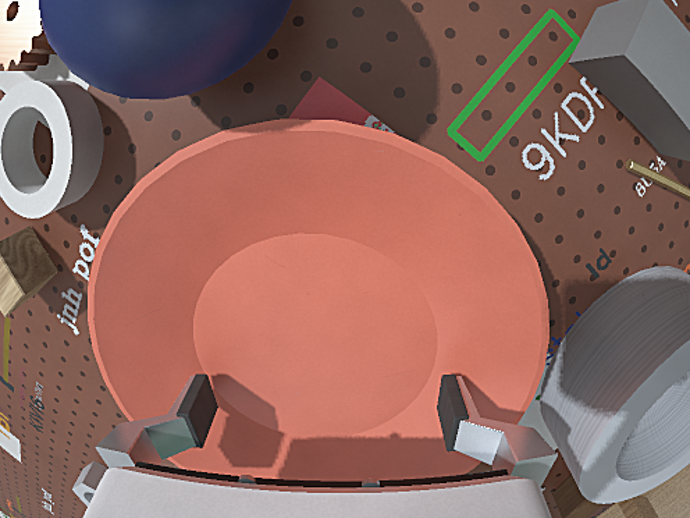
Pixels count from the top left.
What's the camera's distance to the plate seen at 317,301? 5.3 in
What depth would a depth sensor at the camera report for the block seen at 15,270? 4.4 in
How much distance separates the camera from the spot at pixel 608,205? 4.8 in
